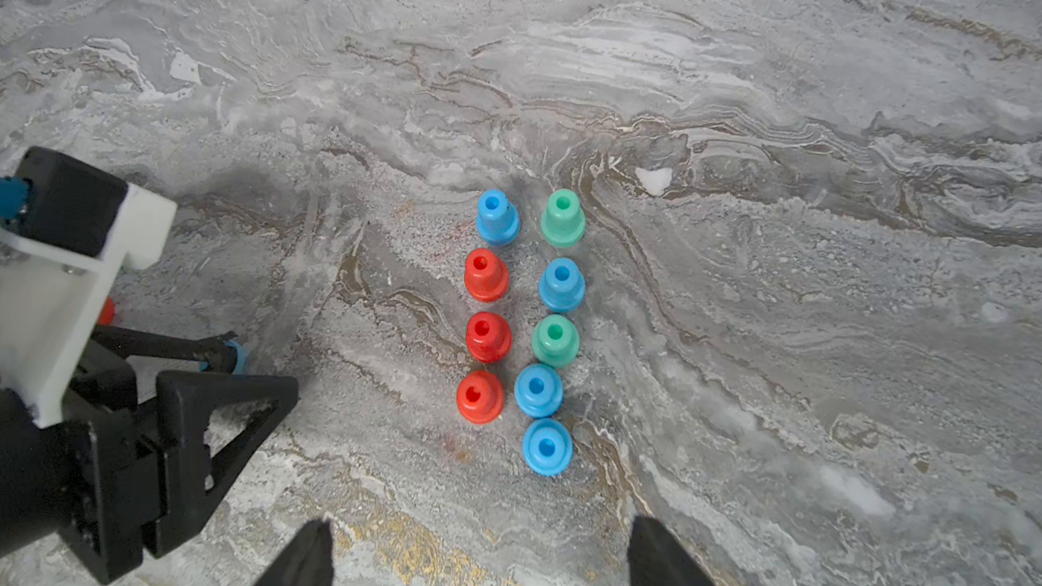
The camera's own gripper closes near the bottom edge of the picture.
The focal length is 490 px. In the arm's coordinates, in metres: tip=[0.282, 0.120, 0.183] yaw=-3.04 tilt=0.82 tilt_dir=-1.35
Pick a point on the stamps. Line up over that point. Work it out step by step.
Stamps: pixel (488, 336)
Going straight down, the gripper lands at: (528, 493)
Error right in the image ≈ -0.017 m
Error up in the image ≈ 0.071 m
Image right, in the arm's axes = (cos(yaw), sin(yaw)) = (cos(-3.04), sin(-3.04)) = (-0.995, -0.101)
Image up, in the arm's axes = (-sin(yaw), cos(yaw)) = (0.101, -0.995)
Move = error right × image right + error up × image up = -0.017 × (-0.995, -0.101) + 0.071 × (0.101, -0.995) = (0.024, -0.069) m
Target = tip + move = (0.282, 0.120) + (0.024, -0.069) = (0.306, 0.051) m
Distance to move = √(0.024² + (-0.069)²) = 0.073 m
Already lined up (within 0.02 m)? 0.073 ≥ 0.02, so no
